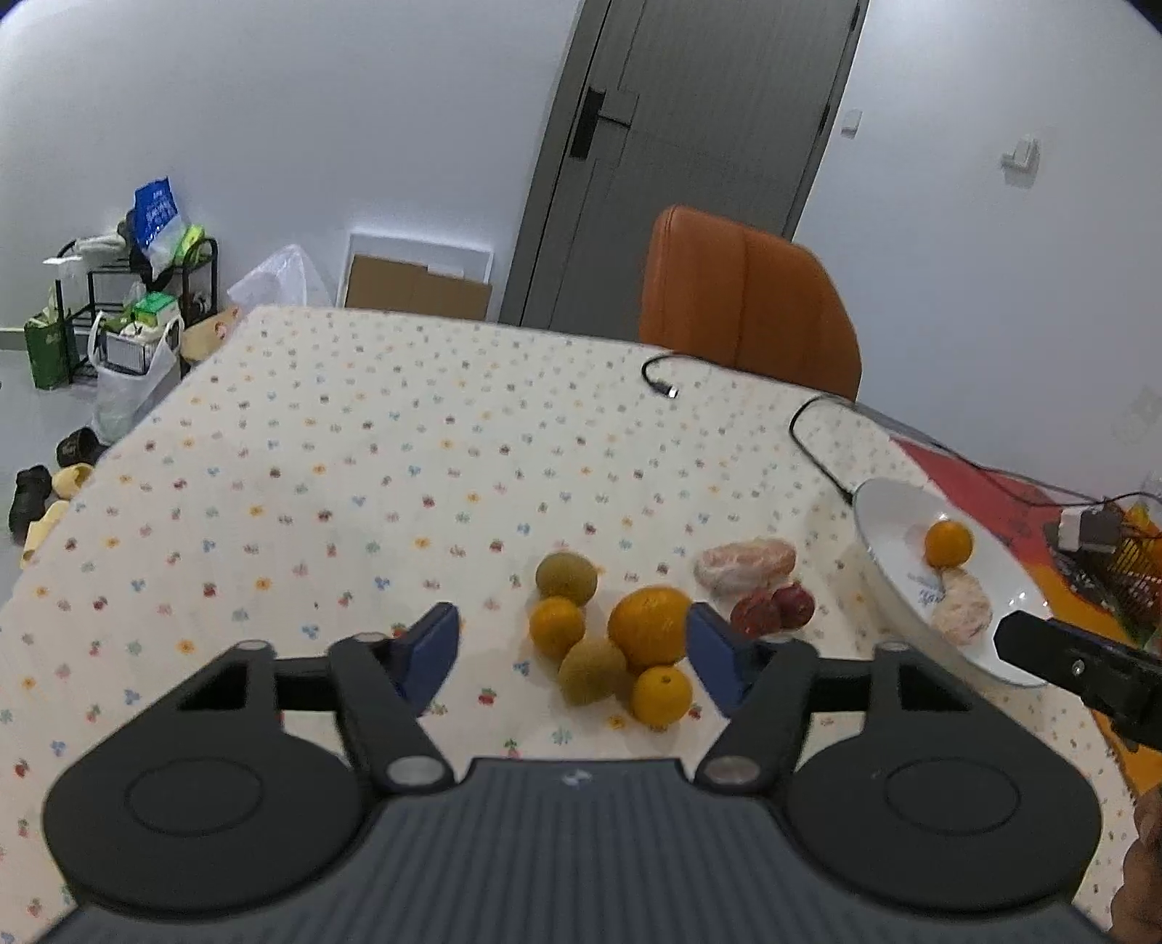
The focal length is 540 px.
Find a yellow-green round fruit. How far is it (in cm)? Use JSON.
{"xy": [566, 575], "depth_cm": 24.3}
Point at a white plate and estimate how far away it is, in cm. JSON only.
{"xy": [893, 513], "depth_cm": 37.4}
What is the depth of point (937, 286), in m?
1.033
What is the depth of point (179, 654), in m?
0.168
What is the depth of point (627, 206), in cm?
153.6
